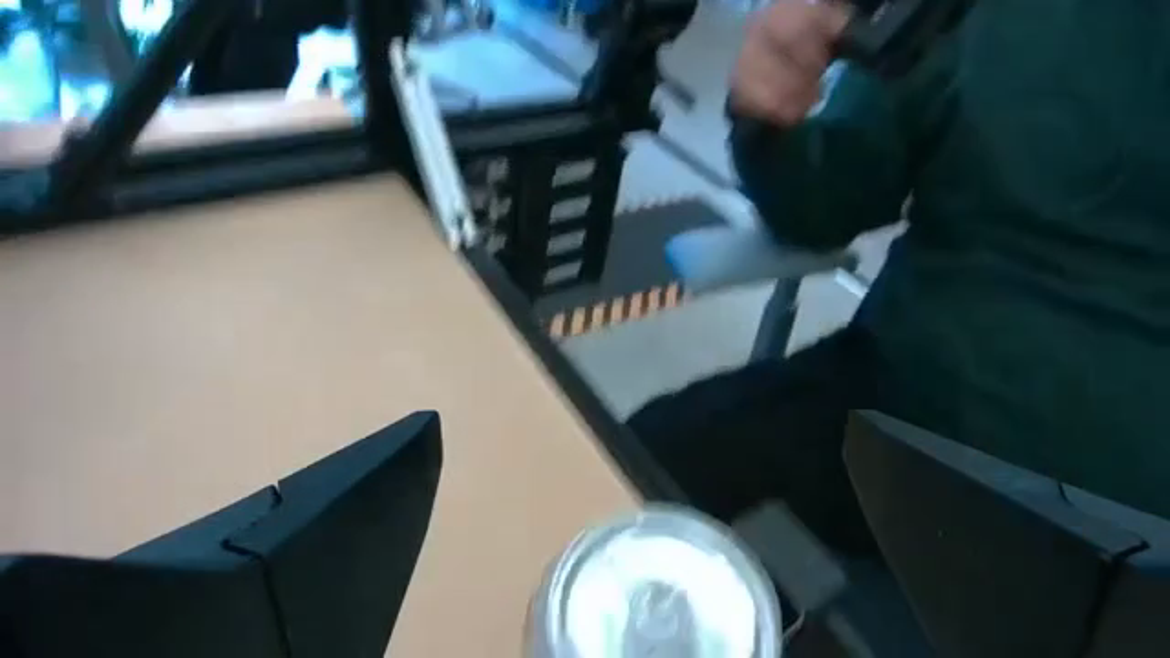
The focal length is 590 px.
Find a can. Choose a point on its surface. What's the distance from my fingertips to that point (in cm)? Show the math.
Where the fingertips would meet: at (644, 438), depth ~ 11.0 cm
Can: at (655, 591), depth ~ 13.2 cm
Ahead = object depth - fingertip depth = 13.2 - 11.0 = 2.2 cm
Right of the fingertips ~ 0.4 cm
Down from the fingertips ~ 3.8 cm
Distance = sqrt(ahead**2 + right**2 + down**2) = sqrt(2.2**2 + 0.4**2 + 3.8**2) = 4.4 cm
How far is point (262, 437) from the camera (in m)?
0.297
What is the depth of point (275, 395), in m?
0.318
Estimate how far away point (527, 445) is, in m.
0.324
